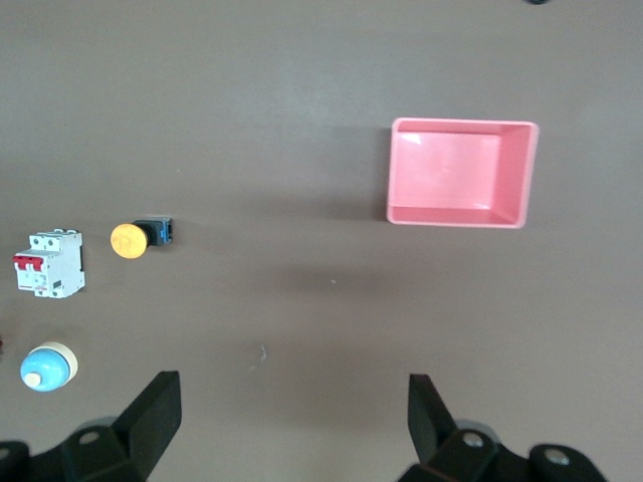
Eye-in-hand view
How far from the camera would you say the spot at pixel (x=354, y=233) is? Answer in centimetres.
It's 49.3 centimetres away.

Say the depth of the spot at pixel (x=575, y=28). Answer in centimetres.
It's about 43.3 centimetres away.

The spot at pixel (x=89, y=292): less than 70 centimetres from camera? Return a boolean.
True

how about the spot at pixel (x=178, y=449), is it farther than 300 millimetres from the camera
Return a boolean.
True

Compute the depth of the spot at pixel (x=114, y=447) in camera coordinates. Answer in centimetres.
Somewhere near 10.5 centimetres.

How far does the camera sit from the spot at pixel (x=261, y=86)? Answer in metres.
About 0.457 metres.

